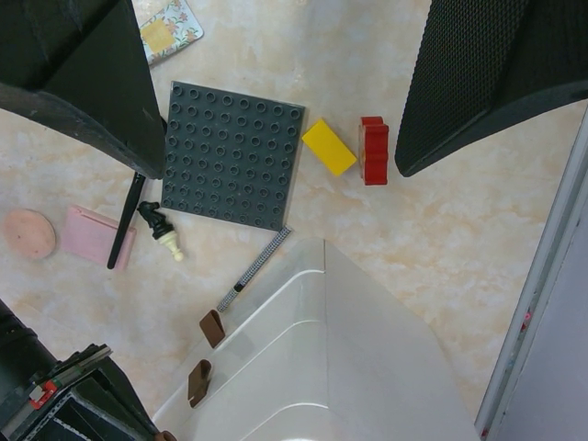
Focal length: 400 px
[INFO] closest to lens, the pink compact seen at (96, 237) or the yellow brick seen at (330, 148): yellow brick
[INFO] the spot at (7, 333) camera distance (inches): 10.8
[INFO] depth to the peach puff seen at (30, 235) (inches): 17.0
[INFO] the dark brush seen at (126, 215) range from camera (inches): 16.0
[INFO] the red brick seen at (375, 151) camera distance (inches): 12.6
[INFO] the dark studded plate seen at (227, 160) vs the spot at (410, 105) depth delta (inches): 10.1
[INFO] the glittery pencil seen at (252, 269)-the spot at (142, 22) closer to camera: spot at (142, 22)
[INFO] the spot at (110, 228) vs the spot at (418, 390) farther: spot at (110, 228)
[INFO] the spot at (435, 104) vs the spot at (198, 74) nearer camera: spot at (435, 104)
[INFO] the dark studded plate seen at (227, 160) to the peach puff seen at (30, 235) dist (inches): 9.6
